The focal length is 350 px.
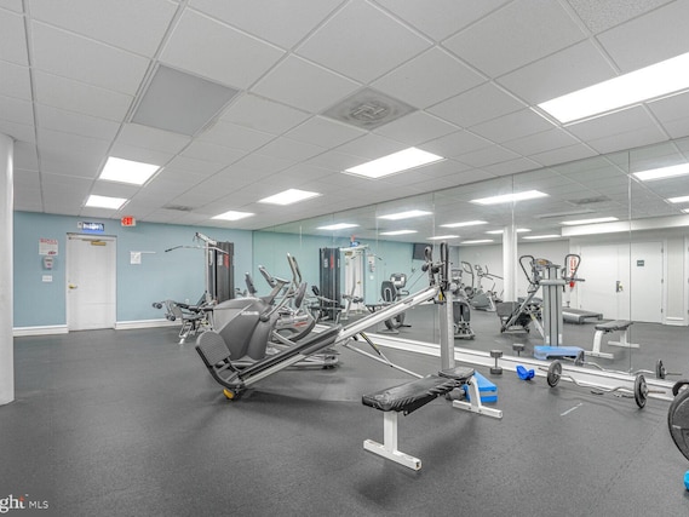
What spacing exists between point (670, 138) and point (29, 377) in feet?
25.0

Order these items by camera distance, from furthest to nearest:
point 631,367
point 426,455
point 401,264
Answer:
point 401,264, point 631,367, point 426,455

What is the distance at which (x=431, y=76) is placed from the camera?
2.44m

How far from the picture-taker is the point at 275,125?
3.27 m

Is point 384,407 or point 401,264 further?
point 401,264

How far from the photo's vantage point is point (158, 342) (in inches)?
270

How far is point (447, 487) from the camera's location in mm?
1966

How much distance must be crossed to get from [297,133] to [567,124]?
253 cm

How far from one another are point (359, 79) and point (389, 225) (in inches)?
264

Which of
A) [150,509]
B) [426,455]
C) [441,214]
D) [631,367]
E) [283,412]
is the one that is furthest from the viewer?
[441,214]

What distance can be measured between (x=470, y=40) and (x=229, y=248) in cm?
737

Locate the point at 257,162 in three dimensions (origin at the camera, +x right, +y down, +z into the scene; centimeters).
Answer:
(-106, -117, 435)

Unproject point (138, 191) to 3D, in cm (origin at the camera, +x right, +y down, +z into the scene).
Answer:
(-332, -108, 581)

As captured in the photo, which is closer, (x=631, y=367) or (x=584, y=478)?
(x=584, y=478)

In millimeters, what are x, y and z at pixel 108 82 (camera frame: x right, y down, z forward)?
(-1684, -1257, 2577)

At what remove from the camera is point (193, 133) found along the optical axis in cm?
349

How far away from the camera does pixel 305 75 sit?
2.46 metres

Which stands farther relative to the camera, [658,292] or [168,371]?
[658,292]

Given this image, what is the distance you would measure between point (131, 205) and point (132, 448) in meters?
5.54

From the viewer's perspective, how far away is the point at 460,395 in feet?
10.9

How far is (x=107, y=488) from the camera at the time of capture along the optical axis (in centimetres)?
204

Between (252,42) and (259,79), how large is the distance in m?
0.40

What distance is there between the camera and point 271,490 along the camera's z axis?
198cm
